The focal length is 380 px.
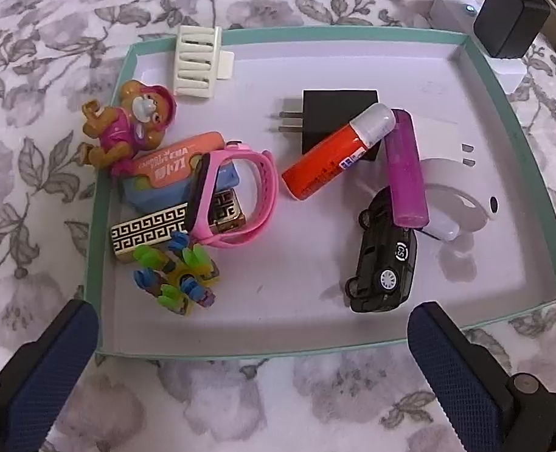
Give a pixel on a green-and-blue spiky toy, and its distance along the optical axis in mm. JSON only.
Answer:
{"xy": [176, 270], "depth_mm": 185}

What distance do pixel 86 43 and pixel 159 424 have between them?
1.089 feet

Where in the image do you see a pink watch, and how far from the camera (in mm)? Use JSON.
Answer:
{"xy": [237, 194], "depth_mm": 238}

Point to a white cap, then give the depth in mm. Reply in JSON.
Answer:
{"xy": [373, 123], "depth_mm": 202}

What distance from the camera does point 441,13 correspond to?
0.300 m

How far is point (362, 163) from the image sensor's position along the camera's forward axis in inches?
9.75

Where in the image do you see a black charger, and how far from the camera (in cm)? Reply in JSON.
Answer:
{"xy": [511, 14], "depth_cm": 21.8}

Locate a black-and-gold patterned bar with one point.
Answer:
(152,236)

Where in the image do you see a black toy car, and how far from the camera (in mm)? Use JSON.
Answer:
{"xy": [383, 264], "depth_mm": 190}

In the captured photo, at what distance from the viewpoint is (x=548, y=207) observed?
209 mm

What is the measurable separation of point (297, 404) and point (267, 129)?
0.181 metres

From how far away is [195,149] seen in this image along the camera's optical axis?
224 millimetres

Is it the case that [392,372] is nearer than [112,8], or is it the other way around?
[392,372]

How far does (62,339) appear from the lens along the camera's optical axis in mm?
81

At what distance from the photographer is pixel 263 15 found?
312mm

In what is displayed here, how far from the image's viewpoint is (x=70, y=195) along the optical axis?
240 millimetres

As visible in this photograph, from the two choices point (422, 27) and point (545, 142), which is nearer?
point (545, 142)

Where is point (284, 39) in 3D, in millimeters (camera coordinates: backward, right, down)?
(-272, 8, -148)

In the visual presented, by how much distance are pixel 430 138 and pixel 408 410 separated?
0.169 m

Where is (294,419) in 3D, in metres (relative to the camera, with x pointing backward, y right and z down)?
(-0.189, 0.011, 0.108)

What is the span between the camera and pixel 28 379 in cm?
6.4

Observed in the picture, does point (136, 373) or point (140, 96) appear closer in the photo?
point (136, 373)

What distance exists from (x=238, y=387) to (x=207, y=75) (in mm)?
199
